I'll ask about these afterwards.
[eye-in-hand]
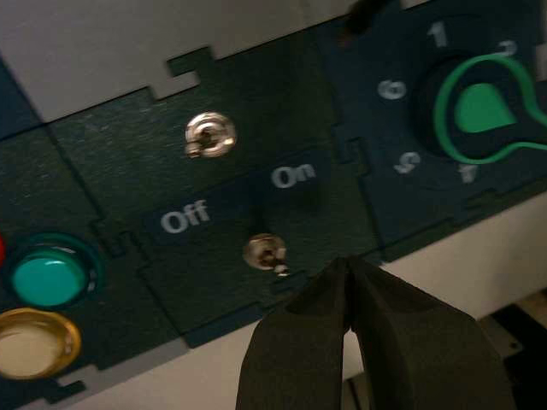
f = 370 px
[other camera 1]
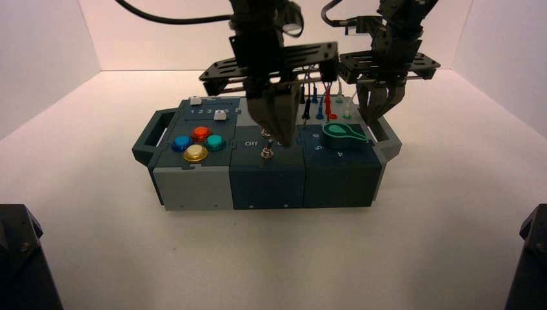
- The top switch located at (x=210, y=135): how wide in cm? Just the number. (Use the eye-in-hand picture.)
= 1.9
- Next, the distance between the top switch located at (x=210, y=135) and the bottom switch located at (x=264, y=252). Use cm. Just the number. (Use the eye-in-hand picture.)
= 5.3
